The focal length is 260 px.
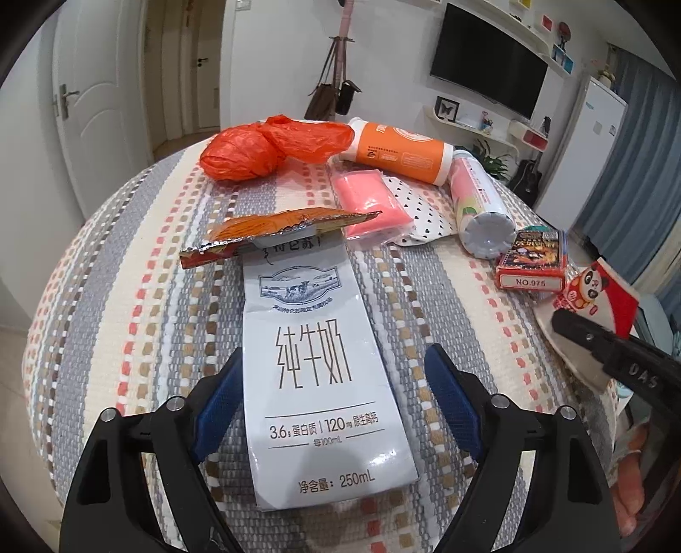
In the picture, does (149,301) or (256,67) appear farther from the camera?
(256,67)

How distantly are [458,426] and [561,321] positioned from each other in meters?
0.133

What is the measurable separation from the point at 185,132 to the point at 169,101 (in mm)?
480

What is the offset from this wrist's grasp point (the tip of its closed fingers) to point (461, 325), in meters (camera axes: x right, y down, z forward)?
(0.080, -0.006, 0.029)

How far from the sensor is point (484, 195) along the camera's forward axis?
0.183 m

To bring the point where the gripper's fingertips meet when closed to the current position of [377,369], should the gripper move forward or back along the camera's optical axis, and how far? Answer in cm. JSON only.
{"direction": "back", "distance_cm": 3.4}

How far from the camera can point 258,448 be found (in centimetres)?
7.3

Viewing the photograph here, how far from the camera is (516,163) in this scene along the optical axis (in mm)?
1885

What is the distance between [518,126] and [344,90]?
61.27 inches

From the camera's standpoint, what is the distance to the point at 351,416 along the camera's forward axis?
84mm

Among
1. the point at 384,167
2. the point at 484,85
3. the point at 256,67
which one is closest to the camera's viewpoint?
the point at 384,167

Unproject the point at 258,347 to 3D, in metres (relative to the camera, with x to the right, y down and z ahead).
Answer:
(-0.033, 0.027, 0.099)

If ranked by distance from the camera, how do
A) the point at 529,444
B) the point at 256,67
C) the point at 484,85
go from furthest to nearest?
the point at 484,85, the point at 256,67, the point at 529,444

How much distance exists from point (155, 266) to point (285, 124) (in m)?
0.182

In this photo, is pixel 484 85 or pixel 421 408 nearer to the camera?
pixel 421 408

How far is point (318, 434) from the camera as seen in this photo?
0.258 ft

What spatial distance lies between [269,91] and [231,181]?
1564 millimetres

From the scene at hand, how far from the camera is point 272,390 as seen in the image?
0.088 metres

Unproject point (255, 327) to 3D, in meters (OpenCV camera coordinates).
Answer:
(-0.036, 0.019, 0.104)

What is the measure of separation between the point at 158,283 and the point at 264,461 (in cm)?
13.4

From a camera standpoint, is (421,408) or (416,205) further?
(416,205)

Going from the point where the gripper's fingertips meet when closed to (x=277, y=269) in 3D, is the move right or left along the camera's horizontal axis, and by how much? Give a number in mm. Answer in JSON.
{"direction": "left", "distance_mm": 30}

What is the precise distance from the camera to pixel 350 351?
10.1cm

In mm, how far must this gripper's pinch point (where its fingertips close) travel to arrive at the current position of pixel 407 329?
46

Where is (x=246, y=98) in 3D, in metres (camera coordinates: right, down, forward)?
(-0.604, -1.173, 1.290)

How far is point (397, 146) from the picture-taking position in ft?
0.784

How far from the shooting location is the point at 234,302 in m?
0.146
